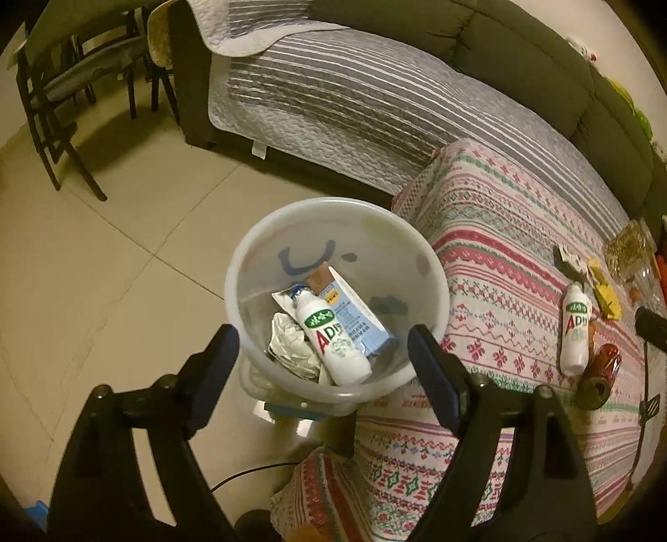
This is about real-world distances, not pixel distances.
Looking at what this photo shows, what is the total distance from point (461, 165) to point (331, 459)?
1.513 feet

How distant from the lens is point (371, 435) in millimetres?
202

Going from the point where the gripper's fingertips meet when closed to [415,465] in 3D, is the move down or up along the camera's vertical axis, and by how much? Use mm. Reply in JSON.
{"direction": "down", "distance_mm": 108}

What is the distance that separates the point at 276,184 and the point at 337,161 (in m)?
0.203

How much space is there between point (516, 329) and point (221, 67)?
70.6cm

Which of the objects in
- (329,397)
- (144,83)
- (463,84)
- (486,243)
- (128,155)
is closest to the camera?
(329,397)

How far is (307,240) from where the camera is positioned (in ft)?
0.920

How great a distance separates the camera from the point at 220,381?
84mm

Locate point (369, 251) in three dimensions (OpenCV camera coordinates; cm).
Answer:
(5.2, -1.3, 28.8)

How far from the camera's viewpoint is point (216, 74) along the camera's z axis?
1.483 ft

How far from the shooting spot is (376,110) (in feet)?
1.351

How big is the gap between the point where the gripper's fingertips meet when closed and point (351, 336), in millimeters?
136

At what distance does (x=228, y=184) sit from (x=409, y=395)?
0.660 m

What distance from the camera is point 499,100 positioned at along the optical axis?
48.4cm

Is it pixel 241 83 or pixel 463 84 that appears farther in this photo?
pixel 463 84

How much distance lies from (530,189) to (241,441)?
0.661 metres

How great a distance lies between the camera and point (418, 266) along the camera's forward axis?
0.762 feet

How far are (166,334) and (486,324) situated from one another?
522mm

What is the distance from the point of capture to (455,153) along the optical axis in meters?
0.342

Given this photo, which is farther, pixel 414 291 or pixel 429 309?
pixel 414 291

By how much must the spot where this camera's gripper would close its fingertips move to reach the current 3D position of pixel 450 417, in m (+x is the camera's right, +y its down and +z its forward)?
(0.042, 0.016, -0.065)

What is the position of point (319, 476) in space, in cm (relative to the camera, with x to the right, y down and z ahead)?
(-0.4, 26.8, 23.8)

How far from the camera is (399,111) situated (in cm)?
39.6

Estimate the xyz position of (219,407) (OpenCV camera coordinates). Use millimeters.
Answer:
(-187, 261, 382)

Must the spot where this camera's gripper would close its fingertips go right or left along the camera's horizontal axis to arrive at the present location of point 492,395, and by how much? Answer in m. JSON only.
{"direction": "right", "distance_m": 0.055}

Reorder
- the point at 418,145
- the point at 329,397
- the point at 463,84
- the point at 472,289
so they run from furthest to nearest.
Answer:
the point at 463,84
the point at 418,145
the point at 472,289
the point at 329,397
